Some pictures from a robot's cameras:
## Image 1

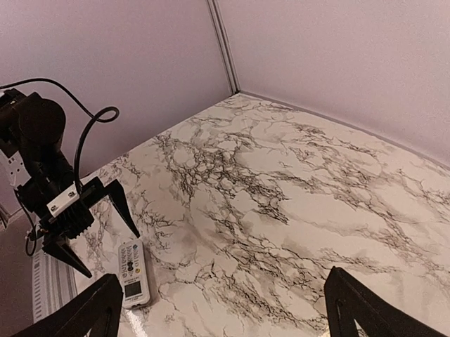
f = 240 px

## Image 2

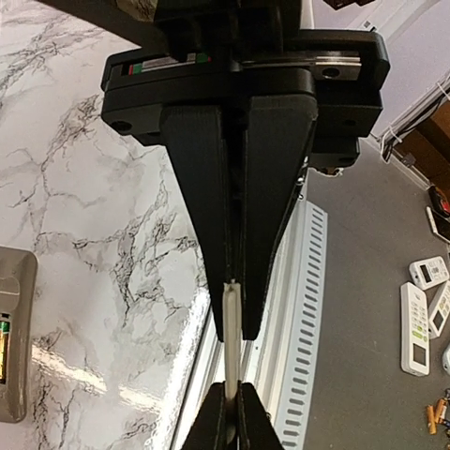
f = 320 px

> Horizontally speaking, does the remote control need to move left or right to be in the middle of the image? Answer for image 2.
Left
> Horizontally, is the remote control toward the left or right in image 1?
Left
